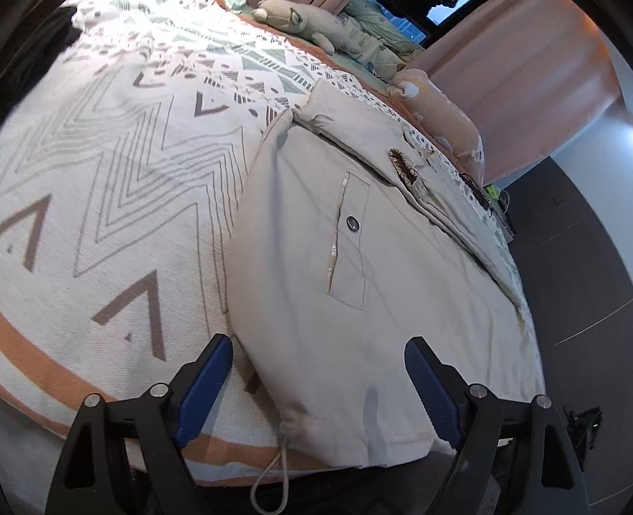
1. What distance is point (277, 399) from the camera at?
around 10.3 centimeters
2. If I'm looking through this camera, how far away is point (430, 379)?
around 8.0 centimeters
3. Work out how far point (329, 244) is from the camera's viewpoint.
around 19.6 centimeters
